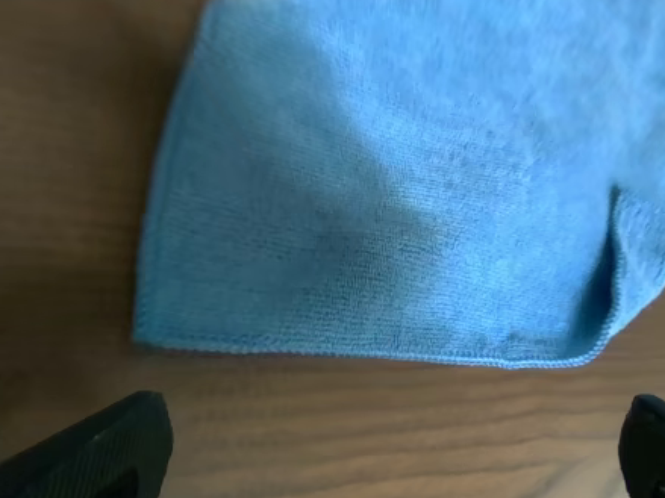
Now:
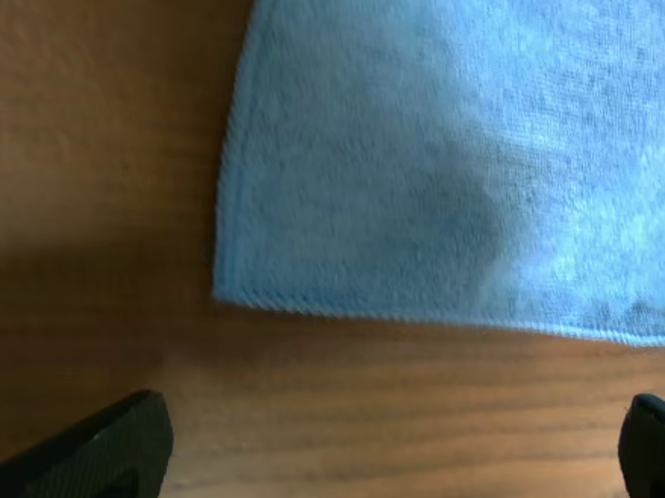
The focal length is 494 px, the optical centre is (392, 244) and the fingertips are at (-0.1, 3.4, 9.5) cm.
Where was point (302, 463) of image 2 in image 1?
[219, 485]
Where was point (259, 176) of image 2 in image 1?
[174, 241]
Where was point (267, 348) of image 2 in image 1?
[181, 385]
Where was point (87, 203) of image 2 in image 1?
[32, 261]
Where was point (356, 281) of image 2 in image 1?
[258, 322]
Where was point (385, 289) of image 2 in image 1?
[283, 328]
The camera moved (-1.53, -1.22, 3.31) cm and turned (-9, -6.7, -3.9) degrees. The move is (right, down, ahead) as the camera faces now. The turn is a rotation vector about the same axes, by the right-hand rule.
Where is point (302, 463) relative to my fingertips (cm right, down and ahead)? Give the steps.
Match in image 1: (219, 485)
Lens distortion: small
With the camera's turn undone = (219, 485) rotated by (9, 6.7, 3.9) degrees = (278, 380)
Shift in y = 380 − 463 = -83 px
Pixels from centre = 380 − 244 = 136 px
Depth = (focal length × move down − pixels from centre × move ahead) / shift = (494 × (-1.22) − 136 × 3.31) / (-83) = (-602.68 − 450.16) / (-83) = -1052.84 / (-83) = 12.7 cm
Right of the camera = (x − centre x) × depth / focal length = (302 − 392) × 12.7 / 494 = -2.3 cm
Down from the camera = (y − centre y) × depth / focal length = (463 − 244) × 12.7 / 494 = 5.6 cm
From the fingertips = (right, down, depth) − fingertips = (-2.3, 5.6, 12.7) − (-0.1, 3.4, 9.5) = (-2.2, 2.2, 3.2) cm
Between the fingers? no
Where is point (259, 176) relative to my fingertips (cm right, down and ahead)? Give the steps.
Match in image 1: (174, 241)
Lens distortion: small
With the camera's turn undone = (174, 241) rotated by (9, 6.7, 3.9) degrees = (241, 152)
Shift in y = 152 − 176 = -24 px
Pixels from centre = 152 − 244 = -92 px
Depth = (focal length × move down − pixels from centre × move ahead) / shift = (494 × (-1.22) − (-92) × 3.31) / (-24) = (-602.68 − (-304.52)) / (-24) = -298.16 / (-24) = 12.4 cm
Right of the camera = (x − centre x) × depth / focal length = (259 − 392) × 12.4 / 494 = -3.3 cm
Down from the camera = (y − centre y) × depth / focal length = (176 − 244) × 12.4 / 494 = -1.7 cm
From the fingertips = (right, down, depth) − fingertips = (-3.3, -1.7, 12.4) − (-0.1, 3.4, 9.5) = (-3.2, -5.1, 2.9) cm
Between the fingers? no
